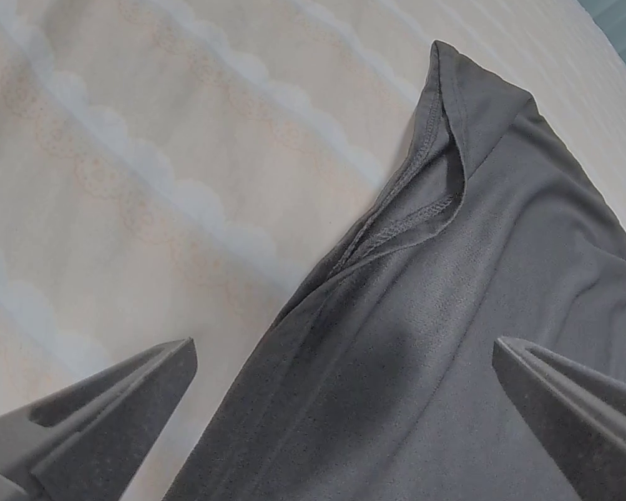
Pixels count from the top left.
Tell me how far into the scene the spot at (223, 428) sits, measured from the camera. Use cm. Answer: 11.3 centimeters
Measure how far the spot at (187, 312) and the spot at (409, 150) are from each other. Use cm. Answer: 14.2 centimeters
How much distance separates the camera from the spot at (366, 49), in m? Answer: 0.189 meters
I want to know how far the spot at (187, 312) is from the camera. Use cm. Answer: 12.4 centimeters
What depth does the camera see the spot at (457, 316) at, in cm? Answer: 16.7 centimeters
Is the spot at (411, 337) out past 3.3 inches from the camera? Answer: Yes
